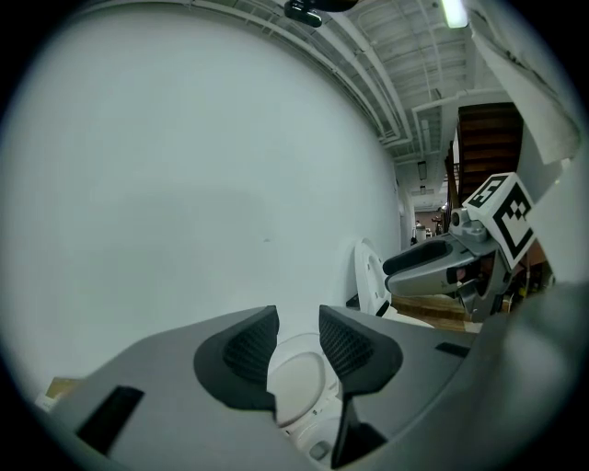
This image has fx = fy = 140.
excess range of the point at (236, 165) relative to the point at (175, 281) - 13.1 centimeters.
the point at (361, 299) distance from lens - 76.0 centimeters.
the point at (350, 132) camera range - 109.1 centimeters.
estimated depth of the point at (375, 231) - 130.6 centimeters.
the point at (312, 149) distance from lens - 71.4 centimeters.
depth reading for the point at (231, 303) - 41.0 centimeters.
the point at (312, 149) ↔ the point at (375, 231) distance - 102.1 centimeters.
